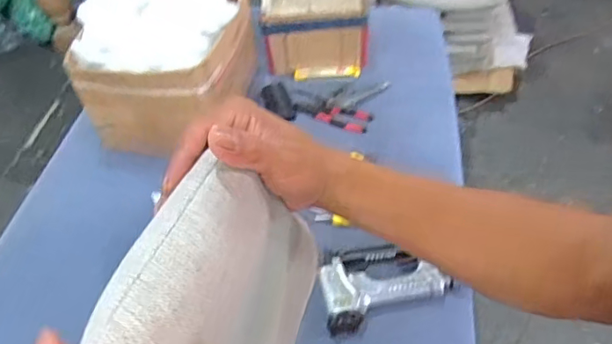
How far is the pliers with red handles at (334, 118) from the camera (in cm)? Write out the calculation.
Opposite edges: (296, 107), (373, 119)
Real size ≈ 15.1 cm
Size in pixels = sqrt((373 - 296)^2 + (119 - 107)^2) = 78 px
Focal length ≈ 530 px
Distance from the camera = focal length * real size / size in pixels = 530 * 15.1 / 78 = 102.6 cm
